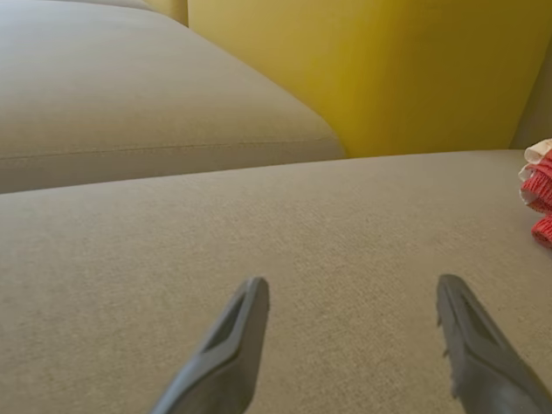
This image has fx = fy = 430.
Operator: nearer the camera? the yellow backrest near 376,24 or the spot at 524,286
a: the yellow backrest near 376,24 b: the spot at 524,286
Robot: b
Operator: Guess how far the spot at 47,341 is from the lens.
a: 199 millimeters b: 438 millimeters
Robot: a
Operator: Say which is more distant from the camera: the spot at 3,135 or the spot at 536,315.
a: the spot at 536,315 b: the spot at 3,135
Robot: b
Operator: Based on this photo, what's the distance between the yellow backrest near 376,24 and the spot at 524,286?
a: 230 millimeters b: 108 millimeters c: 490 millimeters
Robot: c
